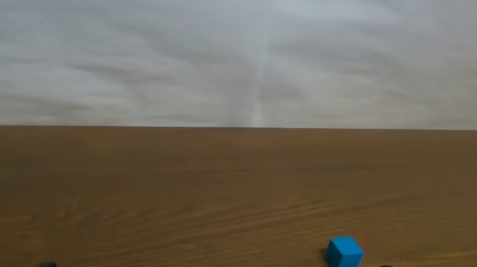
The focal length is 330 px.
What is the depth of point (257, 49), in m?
0.605
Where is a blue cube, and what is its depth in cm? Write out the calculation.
Pixel: (345, 253)
Edge pixels: (326, 254), (362, 254)
Apparent size = 362 − 326 = 36 px
Physical size ≈ 3.6 cm
Distance from the camera = focal length × physical size ÷ apparent size = 330 × 3.6 ÷ 36 = 33.0 cm
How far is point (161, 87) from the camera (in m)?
0.607
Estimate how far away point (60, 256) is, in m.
0.328
